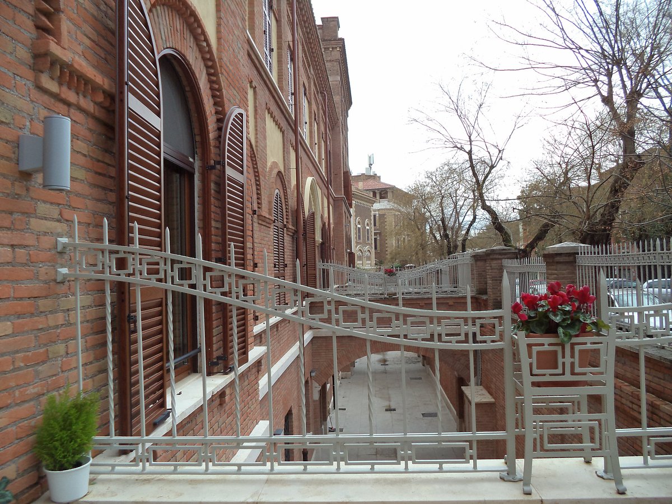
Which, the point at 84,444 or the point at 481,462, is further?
the point at 481,462

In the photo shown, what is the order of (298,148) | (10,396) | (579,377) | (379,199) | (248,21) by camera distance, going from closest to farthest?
(10,396)
(579,377)
(248,21)
(298,148)
(379,199)

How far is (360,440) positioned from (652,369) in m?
4.96

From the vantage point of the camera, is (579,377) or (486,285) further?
(486,285)

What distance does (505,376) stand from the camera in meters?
2.63

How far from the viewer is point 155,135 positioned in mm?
3510

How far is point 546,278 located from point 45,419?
355 inches

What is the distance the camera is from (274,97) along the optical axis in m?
10.1

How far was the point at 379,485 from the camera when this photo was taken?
2.52 metres

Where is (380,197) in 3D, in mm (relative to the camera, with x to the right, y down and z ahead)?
(7003, -8500, 68188)

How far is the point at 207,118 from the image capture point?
487cm

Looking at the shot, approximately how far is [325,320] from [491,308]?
520 centimetres

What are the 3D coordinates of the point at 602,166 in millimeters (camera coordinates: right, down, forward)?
(7212, -2313, 11742)

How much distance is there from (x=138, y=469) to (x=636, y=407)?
609 cm

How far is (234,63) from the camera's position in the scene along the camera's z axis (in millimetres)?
5750

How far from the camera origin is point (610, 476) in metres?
2.55

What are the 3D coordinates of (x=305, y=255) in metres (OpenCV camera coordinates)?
(-0.96, 0.10, 13.64)

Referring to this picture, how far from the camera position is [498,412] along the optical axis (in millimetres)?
11547

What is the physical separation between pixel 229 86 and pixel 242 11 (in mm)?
1561

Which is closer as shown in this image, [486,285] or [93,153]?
[93,153]

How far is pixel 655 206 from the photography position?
1042cm

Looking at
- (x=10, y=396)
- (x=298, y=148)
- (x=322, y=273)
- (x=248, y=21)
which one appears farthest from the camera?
(x=322, y=273)

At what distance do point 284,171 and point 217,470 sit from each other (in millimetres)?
9255
